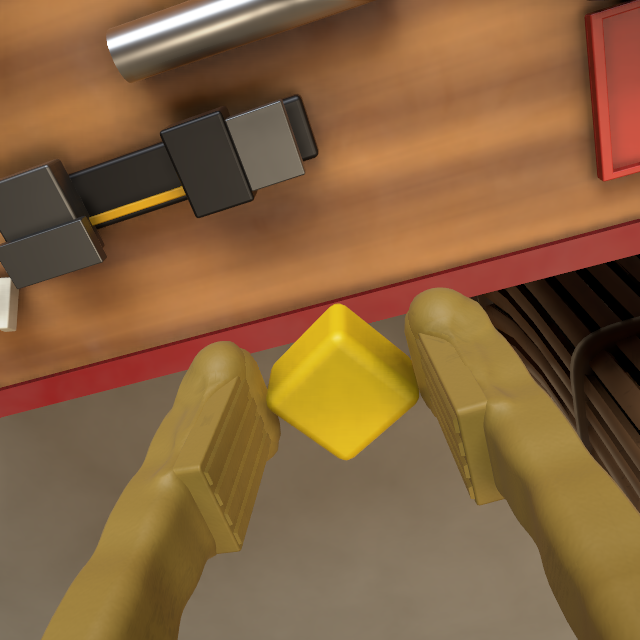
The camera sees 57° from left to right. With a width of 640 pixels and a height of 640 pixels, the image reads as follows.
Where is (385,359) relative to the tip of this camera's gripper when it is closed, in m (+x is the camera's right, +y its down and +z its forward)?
(0.010, -0.004, -0.008)

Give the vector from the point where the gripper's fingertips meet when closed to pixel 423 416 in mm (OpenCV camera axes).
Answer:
(247, 222, 1281)

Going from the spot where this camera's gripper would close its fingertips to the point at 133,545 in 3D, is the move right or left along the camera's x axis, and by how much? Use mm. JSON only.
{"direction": "left", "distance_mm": 34}

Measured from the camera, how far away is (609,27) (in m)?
0.293

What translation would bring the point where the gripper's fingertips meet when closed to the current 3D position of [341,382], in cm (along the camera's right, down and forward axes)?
(0.0, 0.1, -1.0)

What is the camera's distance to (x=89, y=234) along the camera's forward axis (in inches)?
12.45

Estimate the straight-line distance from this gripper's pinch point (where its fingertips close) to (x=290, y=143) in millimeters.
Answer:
189

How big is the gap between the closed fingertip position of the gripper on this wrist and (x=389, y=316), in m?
0.236

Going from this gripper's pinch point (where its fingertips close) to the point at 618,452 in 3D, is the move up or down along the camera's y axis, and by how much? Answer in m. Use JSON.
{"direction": "down", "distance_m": 0.125}

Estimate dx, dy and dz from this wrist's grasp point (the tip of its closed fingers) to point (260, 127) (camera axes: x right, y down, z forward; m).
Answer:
(-0.034, -0.108, 0.155)

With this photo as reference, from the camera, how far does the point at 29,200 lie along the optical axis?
0.313 metres

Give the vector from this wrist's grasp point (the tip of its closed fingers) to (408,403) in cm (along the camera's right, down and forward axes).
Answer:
(1.5, 0.6, -0.8)

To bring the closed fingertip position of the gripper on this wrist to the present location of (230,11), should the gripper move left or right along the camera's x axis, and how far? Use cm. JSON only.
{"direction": "left", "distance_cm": 4.6}

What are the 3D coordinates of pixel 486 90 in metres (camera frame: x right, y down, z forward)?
(0.089, -0.122, 0.310)

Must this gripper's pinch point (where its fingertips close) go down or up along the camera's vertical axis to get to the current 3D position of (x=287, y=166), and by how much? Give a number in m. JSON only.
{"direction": "up", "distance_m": 0.091}

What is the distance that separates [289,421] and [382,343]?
0.090 ft

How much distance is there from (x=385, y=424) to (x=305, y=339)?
0.026 meters

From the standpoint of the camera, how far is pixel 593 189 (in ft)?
1.096

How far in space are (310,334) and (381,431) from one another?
0.089ft

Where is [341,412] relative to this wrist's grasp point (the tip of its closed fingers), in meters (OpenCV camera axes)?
(0.000, 0.008, -0.007)
